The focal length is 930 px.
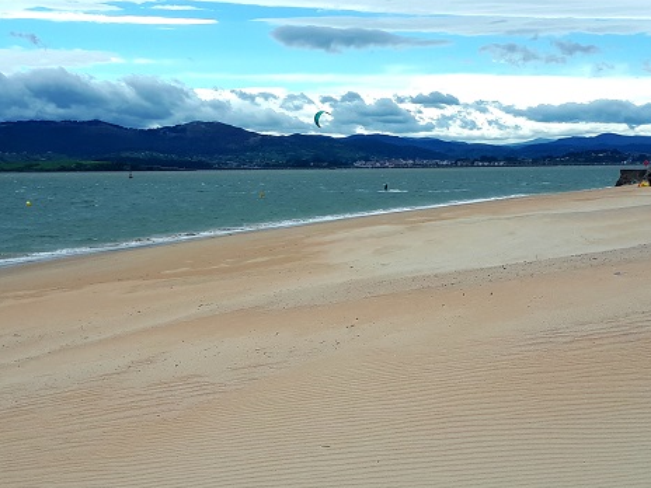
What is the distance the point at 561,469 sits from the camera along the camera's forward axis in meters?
7.43

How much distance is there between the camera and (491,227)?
96.9 feet

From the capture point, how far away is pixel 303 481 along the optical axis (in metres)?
7.60

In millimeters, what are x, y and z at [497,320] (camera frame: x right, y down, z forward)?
(2383, 1057, 12947)

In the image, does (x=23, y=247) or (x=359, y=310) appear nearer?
(x=359, y=310)

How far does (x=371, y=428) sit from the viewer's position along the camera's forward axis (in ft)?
28.7

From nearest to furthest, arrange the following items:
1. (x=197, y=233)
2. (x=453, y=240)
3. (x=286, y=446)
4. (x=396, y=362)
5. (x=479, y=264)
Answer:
(x=286, y=446) < (x=396, y=362) < (x=479, y=264) < (x=453, y=240) < (x=197, y=233)

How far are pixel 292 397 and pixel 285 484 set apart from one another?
8.07 ft

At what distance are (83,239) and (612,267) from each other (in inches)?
1134

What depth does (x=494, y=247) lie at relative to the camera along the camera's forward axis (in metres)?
23.9

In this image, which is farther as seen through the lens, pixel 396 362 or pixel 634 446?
pixel 396 362

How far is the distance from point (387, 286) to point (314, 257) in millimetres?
8238

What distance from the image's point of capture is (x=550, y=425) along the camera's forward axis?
8.41m

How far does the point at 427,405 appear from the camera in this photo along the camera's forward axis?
30.4ft

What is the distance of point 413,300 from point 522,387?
5837 mm

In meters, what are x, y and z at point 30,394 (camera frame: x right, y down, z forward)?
(-3.54, 1.80, 11.13)

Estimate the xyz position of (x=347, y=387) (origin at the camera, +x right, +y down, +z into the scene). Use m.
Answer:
(0.24, 1.57, 10.20)

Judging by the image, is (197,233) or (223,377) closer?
(223,377)

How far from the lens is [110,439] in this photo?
29.9 ft

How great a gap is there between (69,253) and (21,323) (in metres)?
18.3

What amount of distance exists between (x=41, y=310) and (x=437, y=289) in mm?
7832

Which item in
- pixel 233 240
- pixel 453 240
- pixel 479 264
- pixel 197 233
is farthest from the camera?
pixel 197 233

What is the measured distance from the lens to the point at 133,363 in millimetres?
12350
